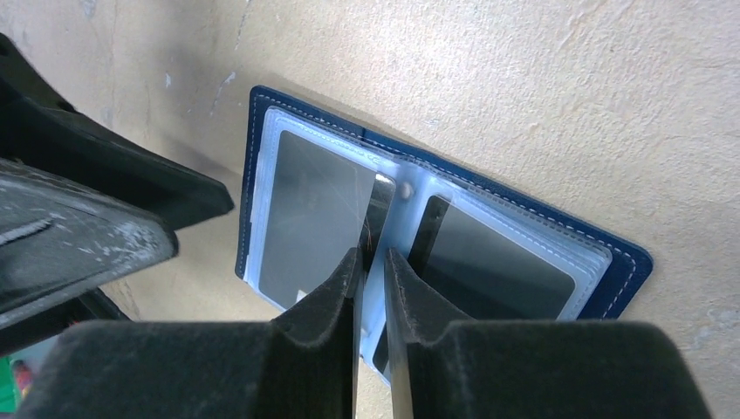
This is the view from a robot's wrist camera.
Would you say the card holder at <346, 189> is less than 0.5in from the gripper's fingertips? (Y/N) N
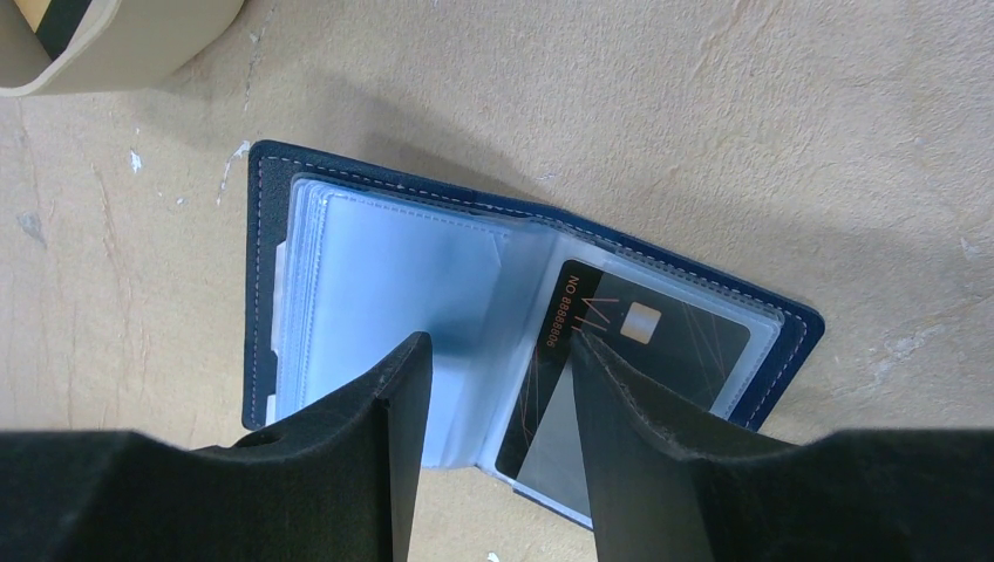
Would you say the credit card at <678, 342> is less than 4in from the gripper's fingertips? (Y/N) Y
